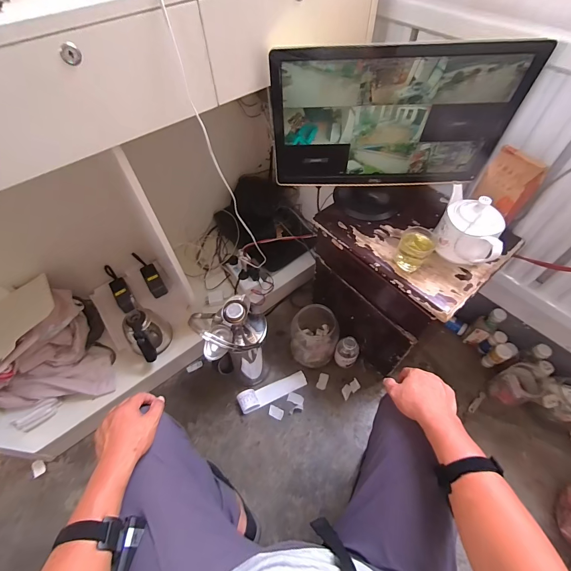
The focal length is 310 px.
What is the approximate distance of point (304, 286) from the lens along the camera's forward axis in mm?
1260

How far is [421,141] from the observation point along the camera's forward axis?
26.94 inches

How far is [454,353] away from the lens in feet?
3.624

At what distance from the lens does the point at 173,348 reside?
3.486 ft

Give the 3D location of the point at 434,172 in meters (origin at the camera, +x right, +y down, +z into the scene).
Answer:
(0.365, -0.279, 0.761)

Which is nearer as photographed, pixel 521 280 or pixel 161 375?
pixel 521 280

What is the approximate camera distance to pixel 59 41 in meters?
0.399

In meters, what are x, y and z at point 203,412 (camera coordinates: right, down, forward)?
(-0.272, 0.422, 1.028)

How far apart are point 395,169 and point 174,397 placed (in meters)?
0.974

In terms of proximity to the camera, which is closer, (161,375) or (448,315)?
(448,315)

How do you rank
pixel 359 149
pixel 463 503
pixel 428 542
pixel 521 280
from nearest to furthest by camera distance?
pixel 463 503, pixel 428 542, pixel 359 149, pixel 521 280

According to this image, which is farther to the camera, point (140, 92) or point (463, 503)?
point (140, 92)

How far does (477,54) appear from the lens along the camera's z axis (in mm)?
538

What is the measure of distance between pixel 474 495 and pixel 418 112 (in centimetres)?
65.9

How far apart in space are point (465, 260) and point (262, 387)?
731 mm

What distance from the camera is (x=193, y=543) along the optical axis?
1.626ft

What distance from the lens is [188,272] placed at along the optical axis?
1.198 m

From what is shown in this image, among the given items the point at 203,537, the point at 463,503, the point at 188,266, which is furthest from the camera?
the point at 188,266

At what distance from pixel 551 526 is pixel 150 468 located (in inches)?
39.66

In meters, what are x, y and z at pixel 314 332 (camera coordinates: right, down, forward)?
(0.106, 0.172, 1.139)

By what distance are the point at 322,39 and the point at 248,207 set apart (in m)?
0.639

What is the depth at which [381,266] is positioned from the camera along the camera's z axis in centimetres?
71.7

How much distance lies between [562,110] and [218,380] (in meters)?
1.119
